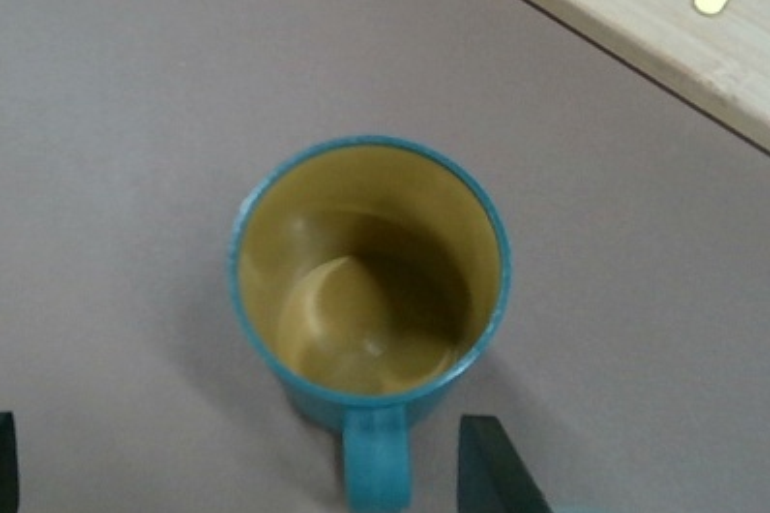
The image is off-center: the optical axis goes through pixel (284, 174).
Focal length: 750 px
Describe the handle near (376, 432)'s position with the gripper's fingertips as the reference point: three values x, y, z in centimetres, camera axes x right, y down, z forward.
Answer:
(3.6, 1.1, 4.7)
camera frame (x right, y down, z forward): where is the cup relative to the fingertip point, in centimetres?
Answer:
(4.6, -2.9, 15.3)
